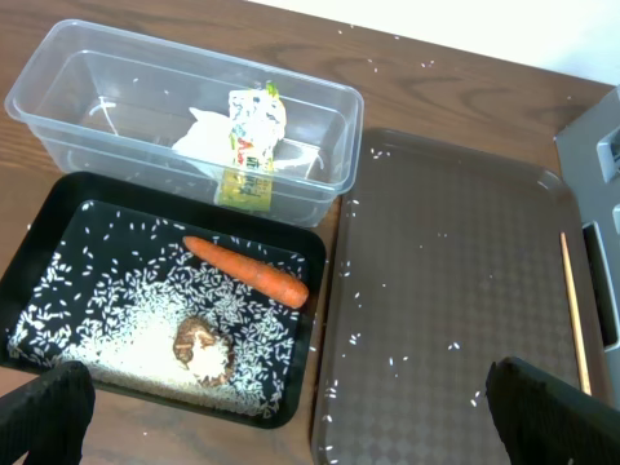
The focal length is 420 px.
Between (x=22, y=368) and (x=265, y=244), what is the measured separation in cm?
24.0

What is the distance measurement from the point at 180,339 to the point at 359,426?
7.13 inches

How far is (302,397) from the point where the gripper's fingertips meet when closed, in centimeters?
31.4

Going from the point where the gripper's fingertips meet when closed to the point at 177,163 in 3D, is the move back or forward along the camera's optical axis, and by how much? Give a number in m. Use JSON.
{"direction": "forward", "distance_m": 0.280}

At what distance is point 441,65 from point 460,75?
32mm

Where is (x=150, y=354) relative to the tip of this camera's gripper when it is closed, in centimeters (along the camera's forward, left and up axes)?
(27.8, 14.0, -7.7)

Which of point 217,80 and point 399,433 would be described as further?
point 217,80

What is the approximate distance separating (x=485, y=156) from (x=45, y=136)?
0.51 m

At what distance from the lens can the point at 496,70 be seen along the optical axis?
25.61 inches

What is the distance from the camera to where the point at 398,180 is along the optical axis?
516 mm

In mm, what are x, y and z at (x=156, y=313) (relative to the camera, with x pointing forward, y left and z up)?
(390, 145, -76)

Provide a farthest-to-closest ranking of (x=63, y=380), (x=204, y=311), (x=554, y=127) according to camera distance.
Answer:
(x=554, y=127)
(x=204, y=311)
(x=63, y=380)

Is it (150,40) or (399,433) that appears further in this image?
(150,40)

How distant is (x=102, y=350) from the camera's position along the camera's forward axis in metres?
0.37

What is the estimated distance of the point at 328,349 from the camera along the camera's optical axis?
1.337 feet

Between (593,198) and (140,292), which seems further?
(593,198)

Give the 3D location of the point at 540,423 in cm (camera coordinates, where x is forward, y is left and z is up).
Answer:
(7.9, -4.3, -3.6)

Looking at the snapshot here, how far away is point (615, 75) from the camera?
673mm

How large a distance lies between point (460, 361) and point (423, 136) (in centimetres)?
28.6

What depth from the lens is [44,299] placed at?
37.6 cm

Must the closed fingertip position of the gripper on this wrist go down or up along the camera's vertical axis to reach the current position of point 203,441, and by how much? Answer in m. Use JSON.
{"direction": "down", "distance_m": 0.145}

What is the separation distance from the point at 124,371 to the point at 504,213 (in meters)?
0.46

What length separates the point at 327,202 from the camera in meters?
0.41

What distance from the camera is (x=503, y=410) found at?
92 millimetres

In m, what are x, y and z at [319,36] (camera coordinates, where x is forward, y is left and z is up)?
(0.609, -0.013, 0.284)

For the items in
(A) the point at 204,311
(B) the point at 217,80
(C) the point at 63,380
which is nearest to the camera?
(C) the point at 63,380

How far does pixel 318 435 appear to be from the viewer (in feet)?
1.22
